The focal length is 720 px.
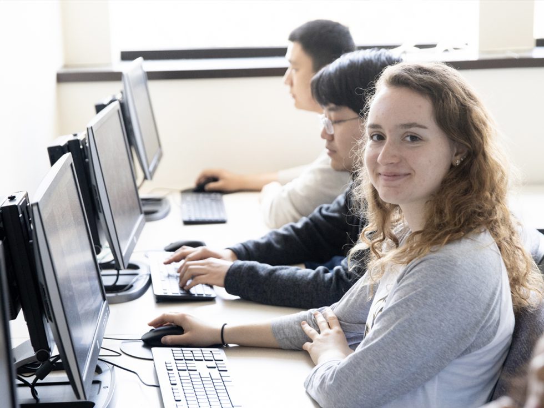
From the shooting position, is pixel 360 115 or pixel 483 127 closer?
pixel 483 127

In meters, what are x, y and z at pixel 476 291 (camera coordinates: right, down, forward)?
(0.31, 0.13, 1.12)

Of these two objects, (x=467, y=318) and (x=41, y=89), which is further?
(x=41, y=89)

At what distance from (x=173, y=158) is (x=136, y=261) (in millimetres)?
1085

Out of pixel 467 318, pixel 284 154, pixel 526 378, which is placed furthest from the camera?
pixel 284 154

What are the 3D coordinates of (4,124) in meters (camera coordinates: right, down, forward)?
(-0.78, -0.23, 2.13)

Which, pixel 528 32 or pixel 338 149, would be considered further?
pixel 528 32

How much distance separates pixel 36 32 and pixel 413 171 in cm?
182

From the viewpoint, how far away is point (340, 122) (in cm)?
199

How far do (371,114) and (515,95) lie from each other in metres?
1.92

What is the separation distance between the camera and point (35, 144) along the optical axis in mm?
2465

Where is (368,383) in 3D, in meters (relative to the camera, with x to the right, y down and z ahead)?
(0.15, 0.29, 1.16)

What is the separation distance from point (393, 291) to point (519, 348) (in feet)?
0.72

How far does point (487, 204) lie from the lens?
1250mm

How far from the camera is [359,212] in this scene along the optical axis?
1829 millimetres

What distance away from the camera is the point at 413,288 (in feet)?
3.74

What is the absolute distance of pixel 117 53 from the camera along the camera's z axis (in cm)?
325

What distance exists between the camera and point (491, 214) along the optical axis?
49.2 inches

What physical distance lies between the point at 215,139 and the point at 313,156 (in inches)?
16.8

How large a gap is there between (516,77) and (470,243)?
2.07 meters

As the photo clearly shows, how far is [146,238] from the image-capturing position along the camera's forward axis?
2324mm

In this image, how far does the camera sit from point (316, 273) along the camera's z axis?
1.75 metres

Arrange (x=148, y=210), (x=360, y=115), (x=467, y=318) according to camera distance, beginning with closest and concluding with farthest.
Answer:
(x=467, y=318) < (x=360, y=115) < (x=148, y=210)
